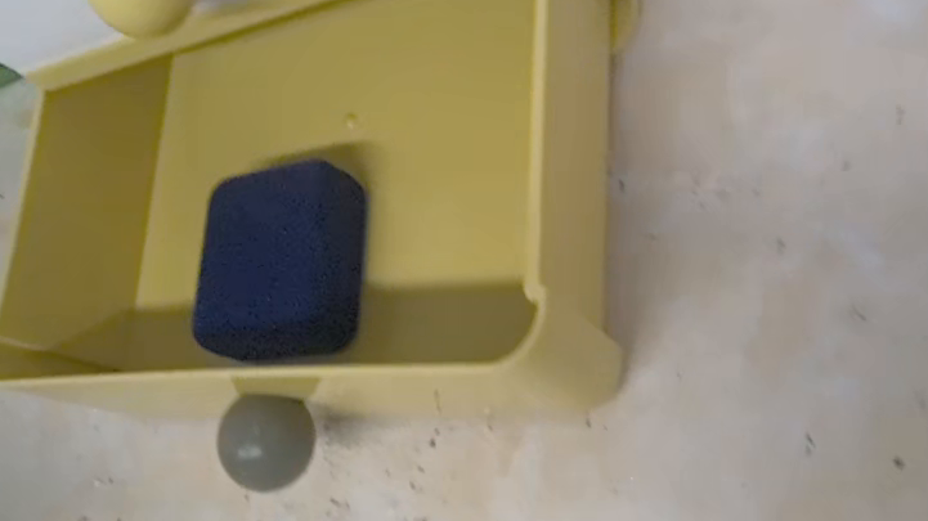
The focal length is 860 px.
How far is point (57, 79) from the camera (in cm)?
29.6
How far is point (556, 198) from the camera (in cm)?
21.0
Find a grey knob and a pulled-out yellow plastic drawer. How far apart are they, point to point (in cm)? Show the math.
Grey knob: pixel (263, 432), depth ≈ 24.6 cm
Pulled-out yellow plastic drawer: pixel (443, 79), depth ≈ 29.6 cm
Offset across the image ≈ 11.7 cm
Depth offset = 29.6 - 24.6 = 5.0 cm
Straight-line distance = √(offset across the image² + depth offset²) = √(11.7² + 5.0²) = 12.7 cm
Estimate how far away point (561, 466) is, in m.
0.245
